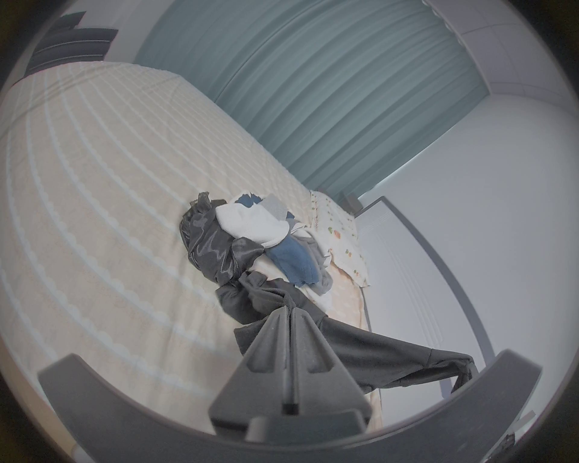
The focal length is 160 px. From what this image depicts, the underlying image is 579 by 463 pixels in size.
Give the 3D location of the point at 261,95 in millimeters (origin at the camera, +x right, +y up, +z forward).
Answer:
(-248, 1214, 1115)

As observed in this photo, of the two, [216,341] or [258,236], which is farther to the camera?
[258,236]

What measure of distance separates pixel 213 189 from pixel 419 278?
0.896 meters

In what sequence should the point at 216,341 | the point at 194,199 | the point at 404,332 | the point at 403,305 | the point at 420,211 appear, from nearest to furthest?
the point at 216,341, the point at 194,199, the point at 404,332, the point at 403,305, the point at 420,211

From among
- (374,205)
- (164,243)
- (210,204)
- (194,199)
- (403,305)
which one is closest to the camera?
(164,243)

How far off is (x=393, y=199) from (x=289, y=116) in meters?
1.126

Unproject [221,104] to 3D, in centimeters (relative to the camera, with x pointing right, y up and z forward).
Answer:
(-64.1, 121.0, 116.8)

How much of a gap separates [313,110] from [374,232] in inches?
44.77

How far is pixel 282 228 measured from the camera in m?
0.391

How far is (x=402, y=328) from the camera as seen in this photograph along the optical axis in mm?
487

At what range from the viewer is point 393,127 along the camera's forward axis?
1110 millimetres

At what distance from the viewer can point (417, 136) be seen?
1099 mm

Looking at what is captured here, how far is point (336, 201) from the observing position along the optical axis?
167.2 centimetres

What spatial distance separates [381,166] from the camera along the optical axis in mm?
1354

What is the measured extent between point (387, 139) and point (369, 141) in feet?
0.630

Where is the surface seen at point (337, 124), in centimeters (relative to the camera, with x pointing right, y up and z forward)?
(43.0, 94.8, 118.9)

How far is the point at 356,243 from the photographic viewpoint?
37.63 inches

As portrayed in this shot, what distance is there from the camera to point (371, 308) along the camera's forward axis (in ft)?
2.168

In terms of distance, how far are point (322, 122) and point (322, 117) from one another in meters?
0.046

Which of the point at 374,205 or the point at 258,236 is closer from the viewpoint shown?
the point at 258,236

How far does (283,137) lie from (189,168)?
3.814 feet

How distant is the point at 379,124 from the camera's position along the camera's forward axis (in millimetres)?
1122

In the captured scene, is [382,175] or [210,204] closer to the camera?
[210,204]
